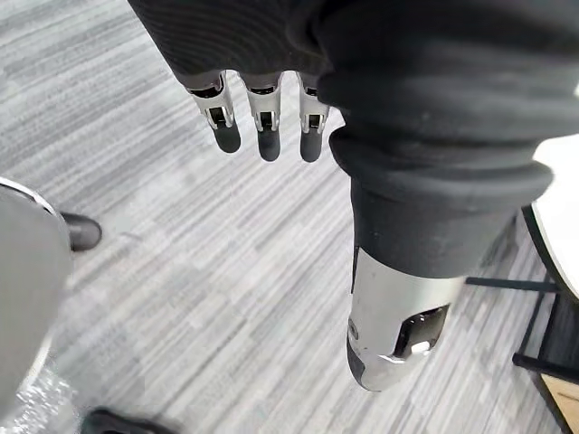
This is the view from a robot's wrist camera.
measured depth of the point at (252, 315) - 62 cm.
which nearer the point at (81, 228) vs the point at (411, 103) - The point at (411, 103).
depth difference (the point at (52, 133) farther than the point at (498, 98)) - 43 cm.
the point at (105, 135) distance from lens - 52 cm.
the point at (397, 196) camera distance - 6 cm.
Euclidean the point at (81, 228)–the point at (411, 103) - 57 cm.
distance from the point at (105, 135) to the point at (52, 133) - 8 cm.
